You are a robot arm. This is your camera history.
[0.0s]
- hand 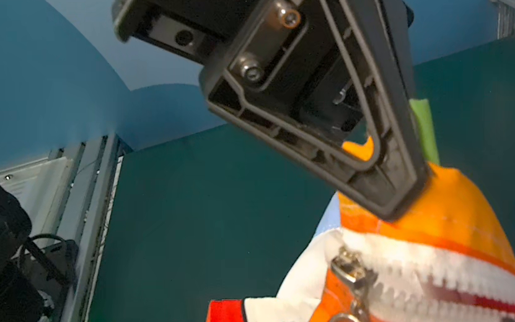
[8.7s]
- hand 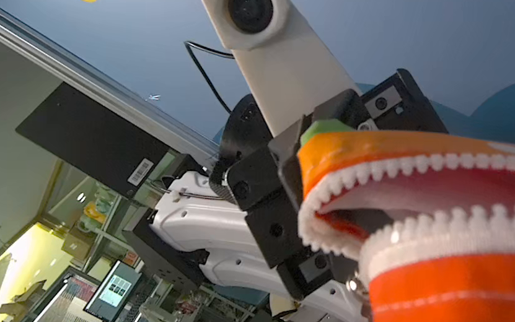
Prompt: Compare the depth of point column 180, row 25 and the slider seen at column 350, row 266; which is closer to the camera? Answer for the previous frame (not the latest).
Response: Comparing point column 180, row 25 with the slider seen at column 350, row 266, the nearer to the camera is the slider seen at column 350, row 266.

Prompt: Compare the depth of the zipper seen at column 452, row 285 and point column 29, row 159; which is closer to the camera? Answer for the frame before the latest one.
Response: In the depth comparison of the zipper seen at column 452, row 285 and point column 29, row 159, the closer one is the zipper seen at column 452, row 285.

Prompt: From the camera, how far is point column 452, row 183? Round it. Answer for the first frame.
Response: Along the camera's viewing axis, point column 452, row 183 is 10 cm out.

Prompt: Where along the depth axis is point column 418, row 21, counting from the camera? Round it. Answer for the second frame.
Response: By my estimate, point column 418, row 21 is 57 cm from the camera.

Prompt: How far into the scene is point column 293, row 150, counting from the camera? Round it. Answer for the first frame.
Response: By my estimate, point column 293, row 150 is 13 cm from the camera.

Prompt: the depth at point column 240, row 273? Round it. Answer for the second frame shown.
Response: Seen from the camera, point column 240, row 273 lies at a depth of 51 cm.

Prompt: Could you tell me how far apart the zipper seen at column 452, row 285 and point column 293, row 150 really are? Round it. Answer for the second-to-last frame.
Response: The zipper seen at column 452, row 285 and point column 293, row 150 sit about 6 cm from each other.

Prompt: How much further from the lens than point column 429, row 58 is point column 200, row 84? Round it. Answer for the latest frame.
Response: From the viewpoint, point column 200, row 84 is farther than point column 429, row 58 by approximately 19 cm.

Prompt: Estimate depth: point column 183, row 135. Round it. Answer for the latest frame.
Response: The distance from the camera to point column 183, row 135 is 85 cm.

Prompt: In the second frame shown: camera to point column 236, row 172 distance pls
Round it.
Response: Seen from the camera, point column 236, row 172 lies at a depth of 19 cm.

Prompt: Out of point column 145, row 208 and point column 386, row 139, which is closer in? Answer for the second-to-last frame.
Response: For point column 145, row 208 versus point column 386, row 139, closer to the camera is point column 386, row 139.

